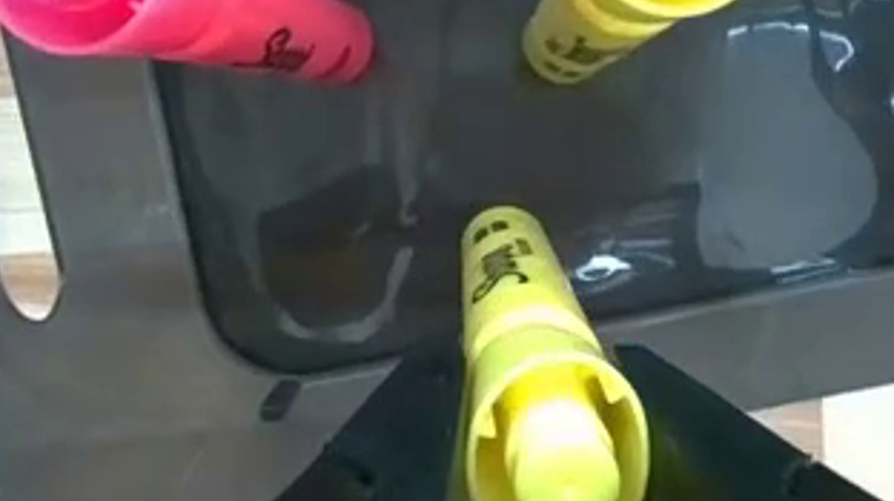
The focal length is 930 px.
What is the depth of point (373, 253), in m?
0.209
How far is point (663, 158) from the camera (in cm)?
20.7
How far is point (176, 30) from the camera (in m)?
0.097
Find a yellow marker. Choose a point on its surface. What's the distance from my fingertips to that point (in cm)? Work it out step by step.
Where the fingertips would meet: pixel (552, 382), depth ≈ 11.0 cm
Yellow marker: pixel (557, 436), depth ≈ 8.2 cm
Ahead = object depth - fingertip depth = 8.2 - 11.0 = -2.8 cm
Right of the fingertips ≈ -0.2 cm
Down from the fingertips ≈ 0.0 cm
Distance = √(ahead² + right² + down²) = √((-2.8)² + (-0.2)² + 0.0²) = 2.8 cm
